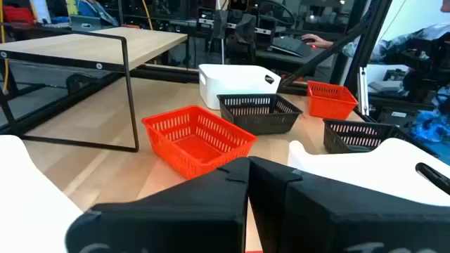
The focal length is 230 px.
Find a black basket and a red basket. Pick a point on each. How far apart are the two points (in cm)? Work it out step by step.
Black basket: at (352, 136), depth ≈ 46.1 cm
Red basket: at (197, 141), depth ≈ 43.7 cm
Difference in the image plane ≈ 31.2 cm
Depth difference = 46.1 − 43.7 = 2.4 cm
Distance = √(difference in the image plane² + depth difference²) = √(31.2² + 2.4²) = 31.3 cm
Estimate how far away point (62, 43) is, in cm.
37.9
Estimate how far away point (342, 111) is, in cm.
58.7
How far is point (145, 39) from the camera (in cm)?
53.6
